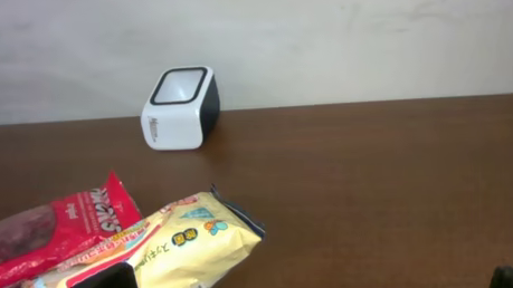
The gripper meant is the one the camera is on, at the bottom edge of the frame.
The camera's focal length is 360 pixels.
Q1. Is the packet located at (181, 248) less than 400 millimeters away from the gripper tips or not? Answer yes or no.
A1. Yes

Q2. Is the red bag located at (7, 252) less than 200 millimeters away from the gripper tips or not? Answer yes or no.
A2. No

